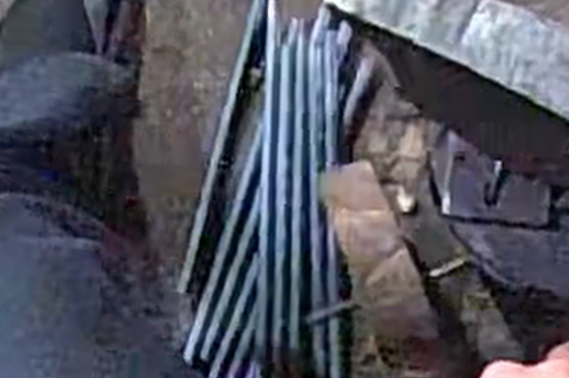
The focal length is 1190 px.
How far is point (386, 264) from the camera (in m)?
0.714
